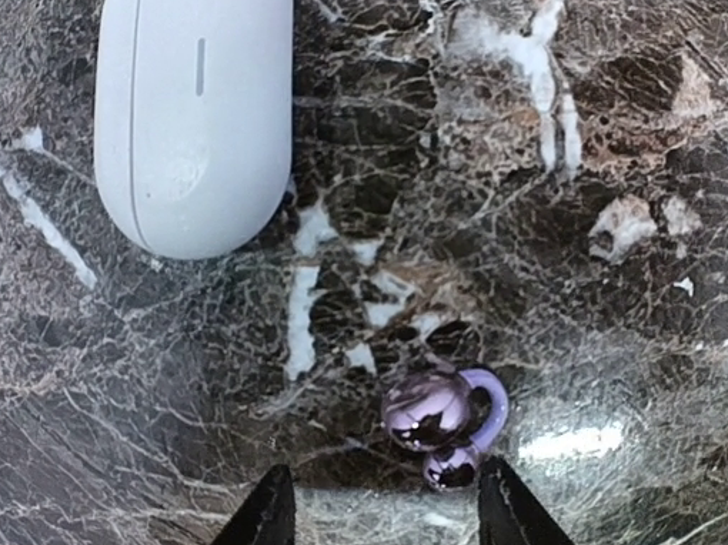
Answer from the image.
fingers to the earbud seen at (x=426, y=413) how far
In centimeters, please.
1.9 cm.
